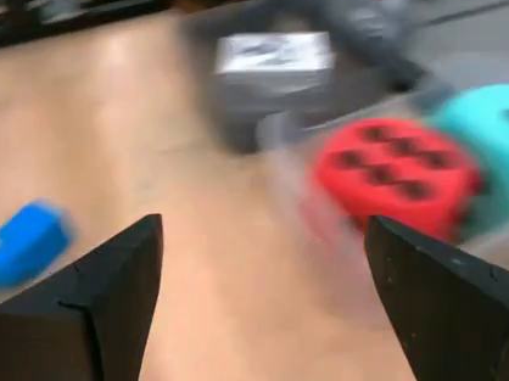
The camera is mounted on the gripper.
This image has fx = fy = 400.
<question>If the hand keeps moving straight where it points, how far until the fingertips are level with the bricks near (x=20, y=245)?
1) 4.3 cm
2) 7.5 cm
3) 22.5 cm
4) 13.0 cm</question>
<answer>4</answer>
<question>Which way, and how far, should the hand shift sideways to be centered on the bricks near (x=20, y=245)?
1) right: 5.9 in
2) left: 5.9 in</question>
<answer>2</answer>
